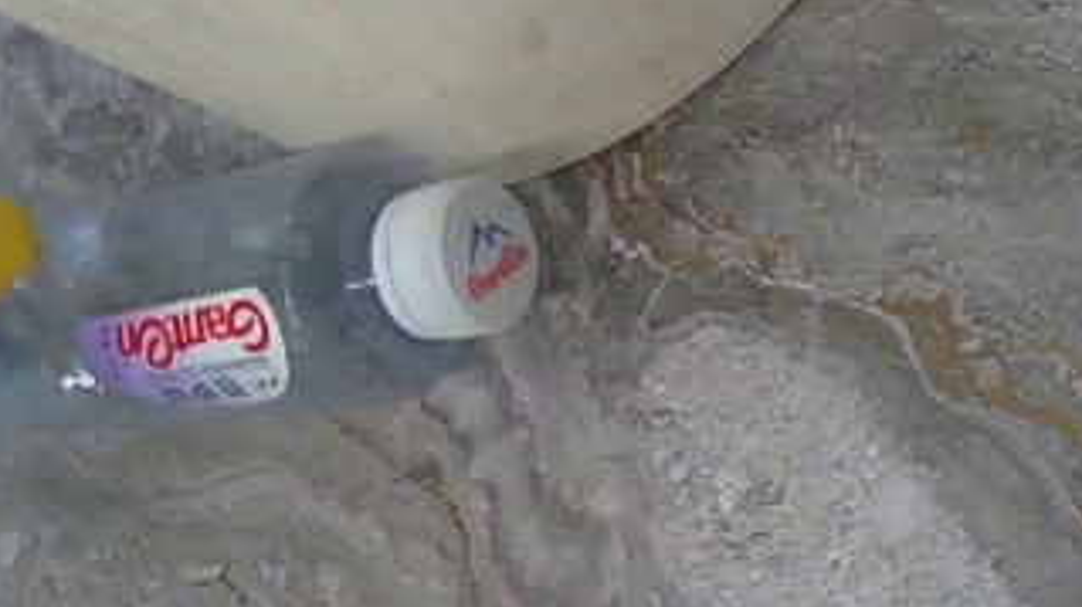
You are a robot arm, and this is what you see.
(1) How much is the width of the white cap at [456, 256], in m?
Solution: 0.034
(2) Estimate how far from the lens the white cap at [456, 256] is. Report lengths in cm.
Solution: 26.1
